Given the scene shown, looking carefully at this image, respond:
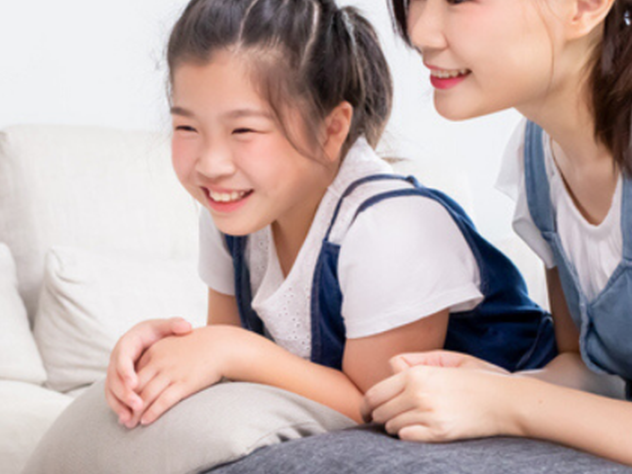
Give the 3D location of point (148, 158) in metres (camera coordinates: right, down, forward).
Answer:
(-0.36, -0.17, 2.47)

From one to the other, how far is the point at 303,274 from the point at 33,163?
1062 mm

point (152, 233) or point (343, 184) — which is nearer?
point (343, 184)

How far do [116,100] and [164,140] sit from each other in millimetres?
282

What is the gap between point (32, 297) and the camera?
2.27 metres

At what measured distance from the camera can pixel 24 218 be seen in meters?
2.29

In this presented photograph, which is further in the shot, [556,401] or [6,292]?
[6,292]

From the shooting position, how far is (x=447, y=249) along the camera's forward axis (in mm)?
1331

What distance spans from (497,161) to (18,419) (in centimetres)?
213

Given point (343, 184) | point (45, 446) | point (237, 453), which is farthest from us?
point (343, 184)

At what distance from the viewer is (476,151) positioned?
344 cm

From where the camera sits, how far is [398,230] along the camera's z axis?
51.7 inches

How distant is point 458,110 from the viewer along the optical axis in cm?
115

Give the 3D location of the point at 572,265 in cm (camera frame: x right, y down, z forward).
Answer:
(27, 3, 124)

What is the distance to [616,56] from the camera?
3.74 ft

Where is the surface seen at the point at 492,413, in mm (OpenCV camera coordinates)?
(155, 155, 1039)

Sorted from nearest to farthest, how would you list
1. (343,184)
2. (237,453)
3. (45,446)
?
(237,453), (45,446), (343,184)

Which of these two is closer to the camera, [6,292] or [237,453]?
[237,453]

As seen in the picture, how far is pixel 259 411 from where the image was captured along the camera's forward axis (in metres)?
1.05

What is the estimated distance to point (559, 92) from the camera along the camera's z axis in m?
1.16

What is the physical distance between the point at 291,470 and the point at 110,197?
4.98 ft

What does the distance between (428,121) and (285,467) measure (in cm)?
246

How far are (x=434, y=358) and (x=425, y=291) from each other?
11cm
